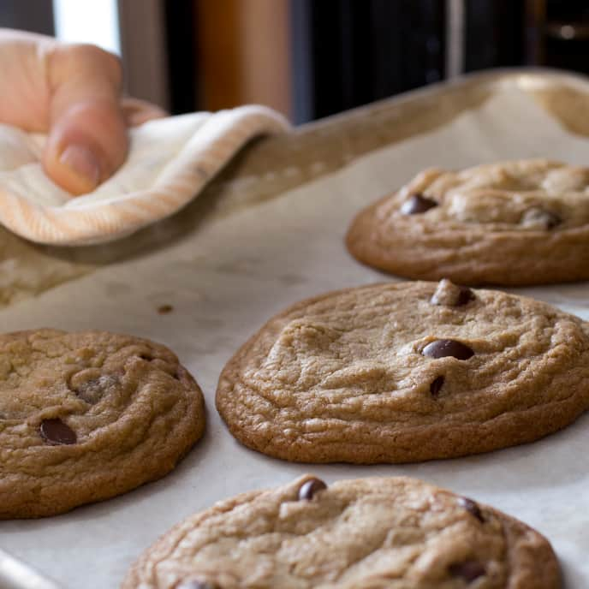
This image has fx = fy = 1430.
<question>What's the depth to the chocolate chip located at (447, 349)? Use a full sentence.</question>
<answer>The chocolate chip located at (447, 349) appears at a camera distance of 34.9cm.</answer>
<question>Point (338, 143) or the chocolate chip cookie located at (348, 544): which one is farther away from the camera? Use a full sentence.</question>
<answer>Looking at point (338, 143) and the chocolate chip cookie located at (348, 544), the one further back is point (338, 143).</answer>
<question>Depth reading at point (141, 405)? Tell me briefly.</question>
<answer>Point (141, 405) has a depth from the camera of 34.3cm.</answer>
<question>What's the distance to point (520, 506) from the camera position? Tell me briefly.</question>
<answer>Point (520, 506) is at a depth of 31.5cm.</answer>
